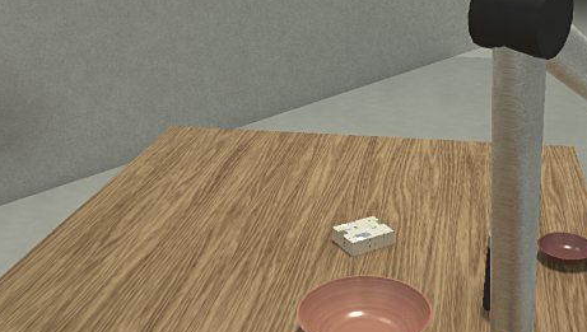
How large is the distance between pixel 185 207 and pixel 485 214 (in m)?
0.59

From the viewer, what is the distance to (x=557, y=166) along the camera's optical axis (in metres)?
1.59

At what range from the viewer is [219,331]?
1.07 metres

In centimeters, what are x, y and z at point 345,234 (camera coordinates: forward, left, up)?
(127.1, -9.1, -12.0)

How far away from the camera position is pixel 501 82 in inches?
23.84

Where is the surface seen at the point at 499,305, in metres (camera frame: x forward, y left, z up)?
(0.714, -0.209, -0.142)

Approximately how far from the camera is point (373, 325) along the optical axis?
1055 millimetres

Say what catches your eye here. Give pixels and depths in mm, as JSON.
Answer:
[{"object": "box", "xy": [363, 235], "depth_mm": 1263}, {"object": "bowl", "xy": [364, 317], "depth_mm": 1072}]

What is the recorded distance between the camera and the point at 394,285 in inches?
42.49

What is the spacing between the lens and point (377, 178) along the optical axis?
156.1cm

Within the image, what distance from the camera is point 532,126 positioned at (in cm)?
61.5

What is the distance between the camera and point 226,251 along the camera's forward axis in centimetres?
129.4

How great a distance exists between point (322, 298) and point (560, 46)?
1.959 feet
